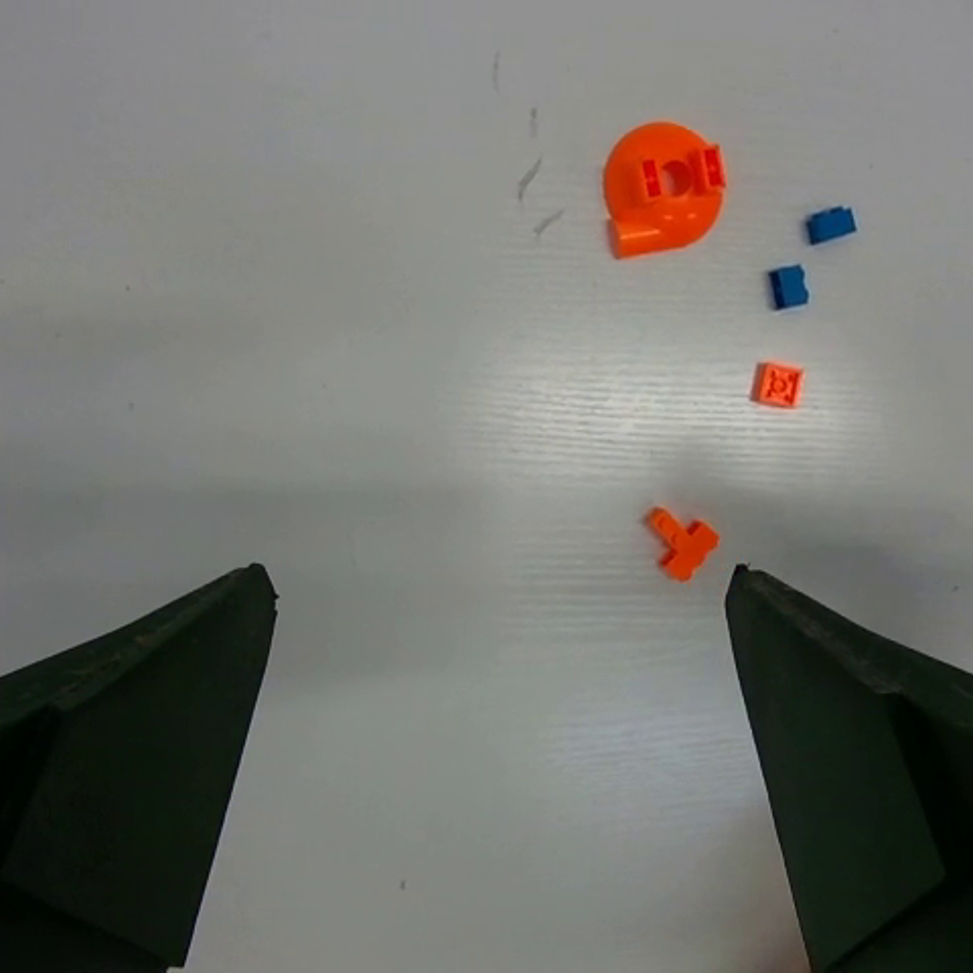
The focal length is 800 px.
Q: If the wrist camera were rolled a full turn about its viewing axis before the shot, which side of the blue brick at (830, 223) would the orange lego at (661, 181) appear on, left or right?
A: left
Q: Suppose the frame were flipped horizontally; would the orange lego at (661, 181) then be leftward of the blue brick at (830, 223)?
A: no
